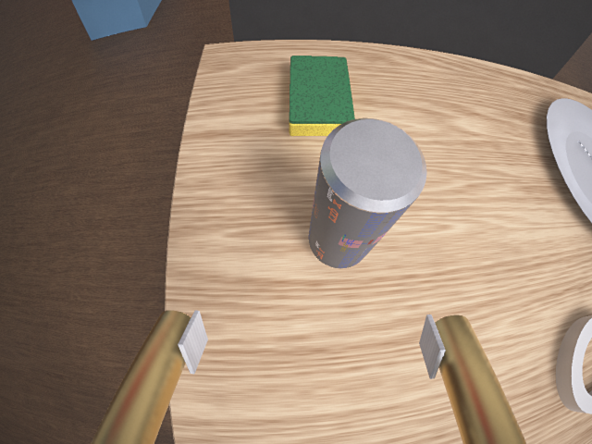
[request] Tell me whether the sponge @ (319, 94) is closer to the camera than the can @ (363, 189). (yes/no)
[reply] No
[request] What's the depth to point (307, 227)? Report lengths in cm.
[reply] Approximately 26.9 cm.
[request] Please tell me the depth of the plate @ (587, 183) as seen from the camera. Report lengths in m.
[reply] Somewhere near 0.288 m.
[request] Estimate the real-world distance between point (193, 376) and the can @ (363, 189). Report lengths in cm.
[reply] I get 20.3 cm.
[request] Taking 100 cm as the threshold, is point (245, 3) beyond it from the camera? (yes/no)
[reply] No
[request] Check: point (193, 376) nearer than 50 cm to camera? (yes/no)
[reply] Yes
